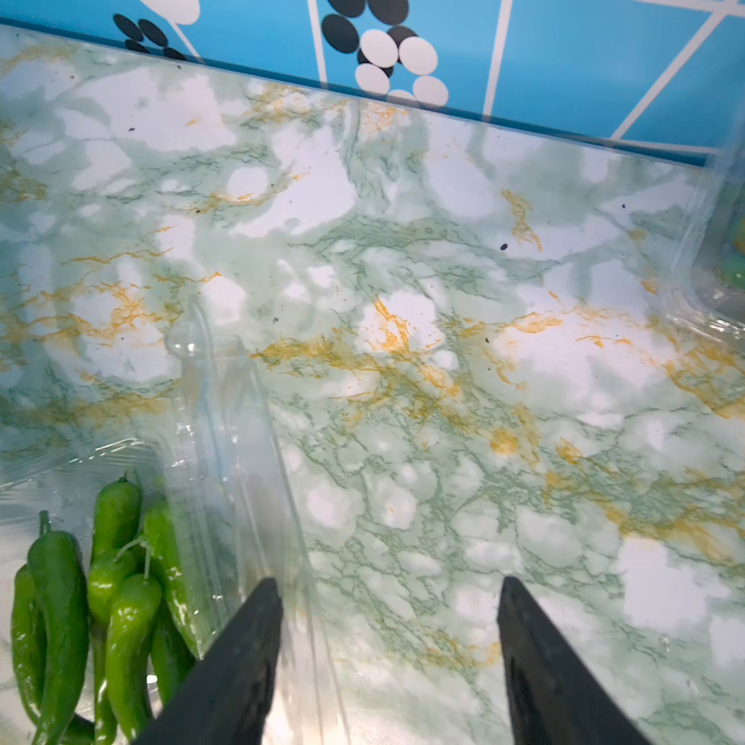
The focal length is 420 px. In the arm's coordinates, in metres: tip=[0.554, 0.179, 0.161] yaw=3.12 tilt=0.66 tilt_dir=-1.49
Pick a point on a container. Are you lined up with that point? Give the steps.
Container: at (215, 459)
Going straight down, the gripper lands at: (397, 514)
Offset right in the picture ≈ -0.109 m
Offset up in the picture ≈ 0.027 m
Picture right, in the arm's axes = (cos(yaw), sin(yaw)) = (cos(3.12), sin(3.12)) = (-1.000, 0.022)
Picture up, in the arm's axes = (-sin(yaw), cos(yaw)) = (-0.022, -1.000)
Move = offset right × picture right + offset up × picture up = -0.109 × (-1.000, 0.022) + 0.027 × (-0.022, -1.000) = (0.108, -0.029) m
Goal = tip + move = (0.554, 0.179) + (0.108, -0.029) = (0.662, 0.150) m
Distance to move = √(0.108² + (-0.029)²) = 0.112 m
Lined up (within 0.02 m)? 0.112 ≥ 0.02, so no
